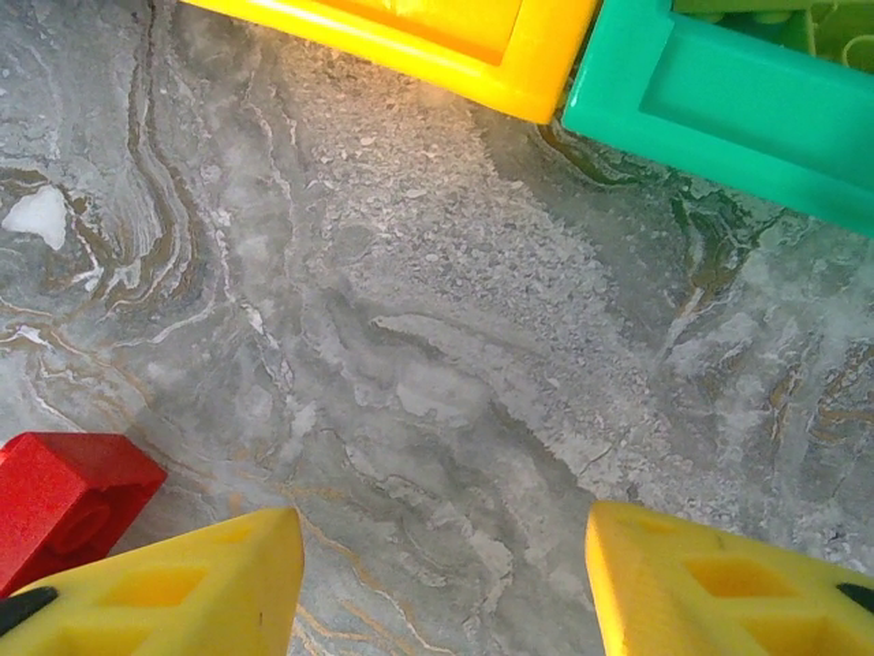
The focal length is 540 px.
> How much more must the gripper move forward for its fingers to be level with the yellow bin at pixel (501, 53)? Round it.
7 centimetres
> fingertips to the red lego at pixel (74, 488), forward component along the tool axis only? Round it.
2 centimetres
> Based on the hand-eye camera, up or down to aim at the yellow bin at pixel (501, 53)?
up
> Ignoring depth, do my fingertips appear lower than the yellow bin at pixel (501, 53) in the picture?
yes
